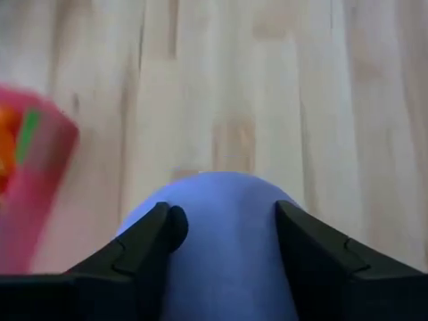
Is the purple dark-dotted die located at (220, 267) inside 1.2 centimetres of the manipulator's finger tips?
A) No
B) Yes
A
